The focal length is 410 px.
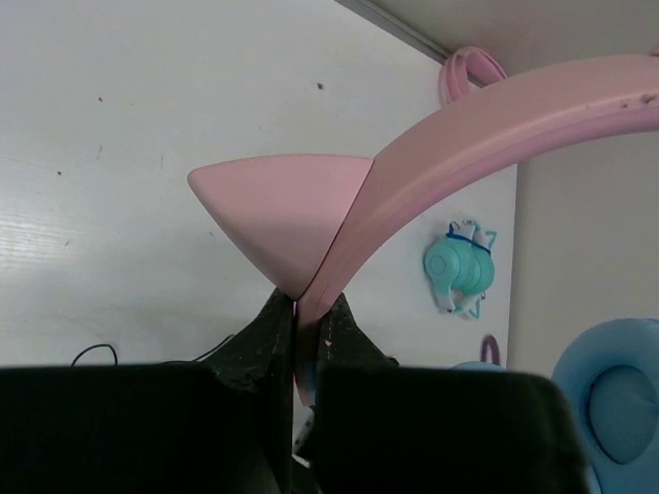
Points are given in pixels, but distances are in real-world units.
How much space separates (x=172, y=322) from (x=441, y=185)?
451 mm

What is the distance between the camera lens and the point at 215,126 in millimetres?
517

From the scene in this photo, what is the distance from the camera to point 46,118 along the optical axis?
0.415 meters

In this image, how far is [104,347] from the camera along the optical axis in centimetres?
43.6

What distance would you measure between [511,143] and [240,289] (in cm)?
47.3

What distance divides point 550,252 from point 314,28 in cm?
62.0

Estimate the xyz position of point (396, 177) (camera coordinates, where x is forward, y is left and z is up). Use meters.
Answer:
(0.096, -0.016, 0.016)

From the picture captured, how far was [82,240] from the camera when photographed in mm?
429

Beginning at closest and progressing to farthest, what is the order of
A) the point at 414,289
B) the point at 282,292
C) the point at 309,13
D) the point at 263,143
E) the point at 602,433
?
the point at 282,292 → the point at 602,433 → the point at 263,143 → the point at 309,13 → the point at 414,289

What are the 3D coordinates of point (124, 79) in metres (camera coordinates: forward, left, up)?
(0.458, 0.230, 0.188)

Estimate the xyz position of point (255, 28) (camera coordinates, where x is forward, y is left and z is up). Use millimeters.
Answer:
(555, 100, 295)

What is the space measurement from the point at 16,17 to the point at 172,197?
0.733ft

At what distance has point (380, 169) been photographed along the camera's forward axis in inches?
4.00

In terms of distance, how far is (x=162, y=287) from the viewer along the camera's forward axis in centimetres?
47.4

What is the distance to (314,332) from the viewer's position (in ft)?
0.377

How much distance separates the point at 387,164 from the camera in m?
0.101

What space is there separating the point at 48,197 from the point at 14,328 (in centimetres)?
13.2

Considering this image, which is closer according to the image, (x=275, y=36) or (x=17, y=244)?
(x=17, y=244)

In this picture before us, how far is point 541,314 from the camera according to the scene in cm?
82.5

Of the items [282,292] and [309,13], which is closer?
[282,292]

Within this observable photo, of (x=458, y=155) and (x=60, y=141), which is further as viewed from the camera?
(x=60, y=141)

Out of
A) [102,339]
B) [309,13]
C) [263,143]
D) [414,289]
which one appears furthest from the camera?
[414,289]

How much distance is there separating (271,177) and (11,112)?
429mm
